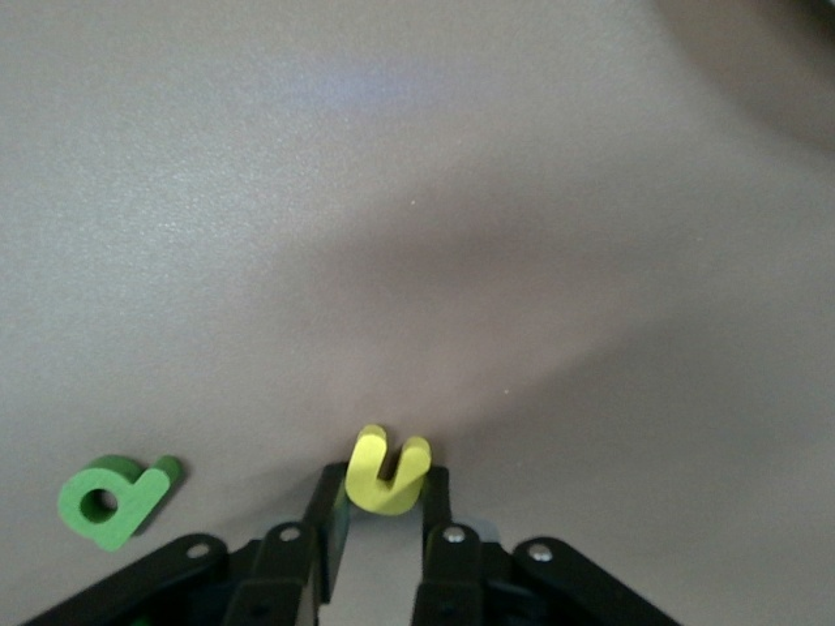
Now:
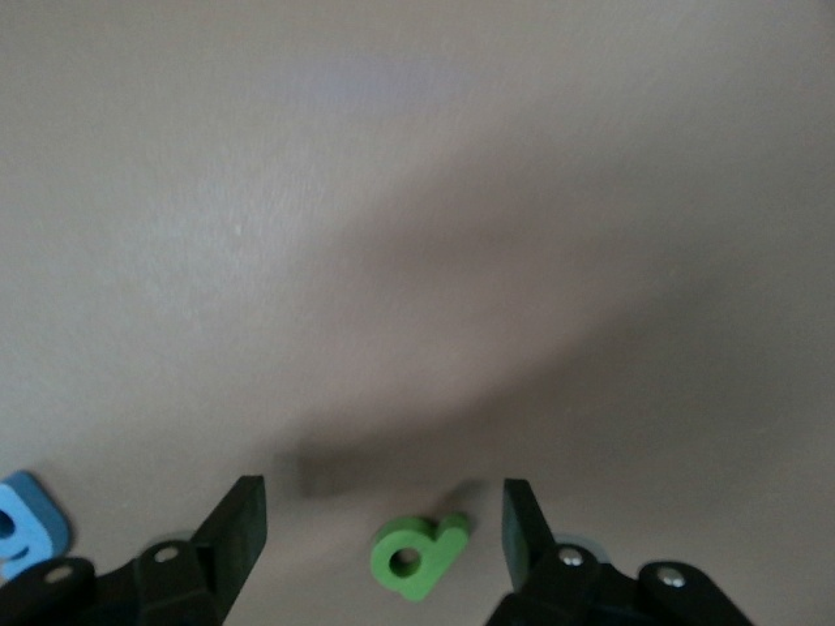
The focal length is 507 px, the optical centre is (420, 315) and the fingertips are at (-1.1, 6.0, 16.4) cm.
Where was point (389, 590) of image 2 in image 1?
[81, 536]
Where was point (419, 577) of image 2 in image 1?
[115, 523]
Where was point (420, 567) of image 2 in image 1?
[117, 513]
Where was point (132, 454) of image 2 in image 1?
out of view
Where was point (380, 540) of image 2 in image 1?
[70, 478]
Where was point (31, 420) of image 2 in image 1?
out of view
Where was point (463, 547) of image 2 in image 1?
[165, 492]
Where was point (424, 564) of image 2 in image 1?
[121, 508]
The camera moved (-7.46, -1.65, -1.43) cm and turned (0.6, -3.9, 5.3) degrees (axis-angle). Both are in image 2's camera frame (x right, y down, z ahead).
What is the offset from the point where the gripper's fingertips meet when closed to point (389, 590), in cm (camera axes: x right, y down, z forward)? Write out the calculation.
Match in image 1: (81, 536)
Lens distortion: small
With the camera's turn undone = (81, 536) rotated by (-0.6, 3.9, -5.3) degrees = (148, 561)
Disparity in x = 148 − 389 = -241 px
Pixels from centre = 148 − 420 = -272 px
Depth = (focal length × move right − pixels from centre × move ahead) ÷ disparity = (507 × (-7.46) − (-272) × (-1.43)) ÷ (-241) = (-3782.22 − 388.96) ÷ (-241) = -4171.18 ÷ (-241) = 17.3 cm
Right of the camera = (x − centre x) × depth ÷ focal length = (389 − 420) × 17.3 ÷ 507 = -1.1 cm
Down from the camera = (y − centre y) × depth ÷ focal length = (590 − 315) × 17.3 ÷ 507 = 9.4 cm
Offset = (right, down, depth) − fingertips = (-1.1, 9.4, 17.3) − (-1.1, 6.0, 16.4) = (0.0, 3.4, 0.9) cm
Between the fingers? no
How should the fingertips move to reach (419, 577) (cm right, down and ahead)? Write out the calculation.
Match in image 1: (115, 523)
Lens distortion: small
With the camera's turn undone = (115, 523) rotated by (-0.6, 3.9, -5.3) degrees = (179, 547)
Disparity in x = 179 − 419 = -240 px
Pixels from centre = 179 − 420 = -241 px
Depth = (focal length × move right − pixels from centre × move ahead) ÷ disparity = (507 × (-7.46) − (-241) × (-1.43)) ÷ (-240) = (-3782.22 − 344.63) ÷ (-240) = -4126.85 ÷ (-240) = 17.2 cm
Right of the camera = (x − centre x) × depth ÷ focal length = (419 − 420) × 17.2 ÷ 507 = 0.0 cm
Down from the camera = (y − centre y) × depth ÷ focal length = (577 − 315) × 17.2 ÷ 507 = 8.9 cm
Offset = (right, down, depth) − fingertips = (0.0, 8.9, 17.2) − (-1.1, 6.0, 16.4) = (1.1, 2.9, 0.8) cm
Between the fingers? no
